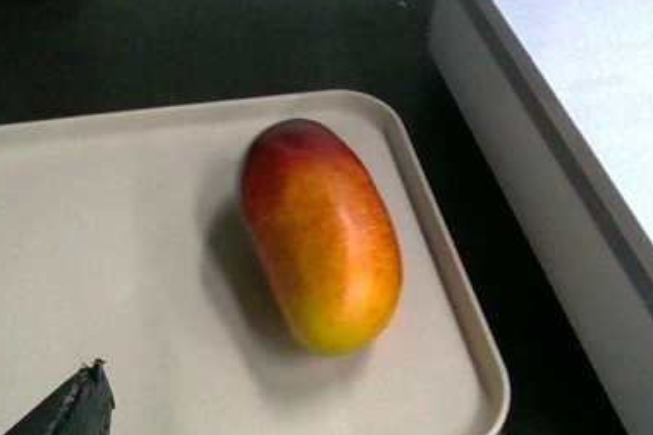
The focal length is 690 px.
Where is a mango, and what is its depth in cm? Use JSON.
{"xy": [320, 229], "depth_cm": 27.1}
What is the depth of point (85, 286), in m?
0.312
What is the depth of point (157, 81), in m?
0.416
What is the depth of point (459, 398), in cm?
28.0
